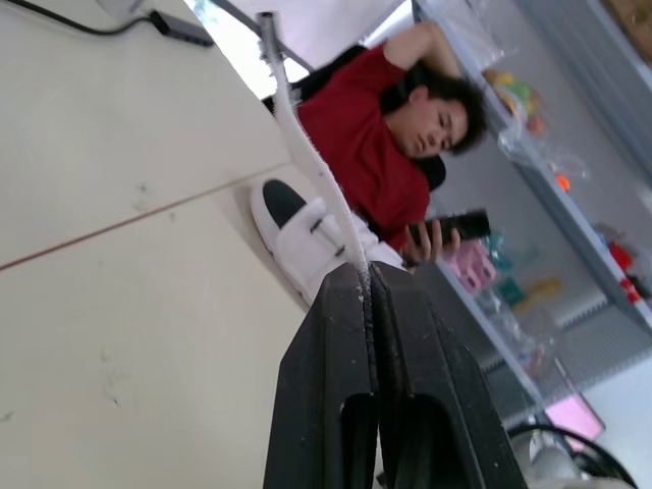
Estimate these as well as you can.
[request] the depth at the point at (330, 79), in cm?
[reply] Approximately 103.8 cm
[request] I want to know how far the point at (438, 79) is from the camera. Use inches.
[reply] Approximately 40.5 in
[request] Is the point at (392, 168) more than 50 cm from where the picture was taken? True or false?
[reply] True
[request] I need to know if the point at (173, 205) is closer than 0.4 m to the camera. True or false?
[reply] True
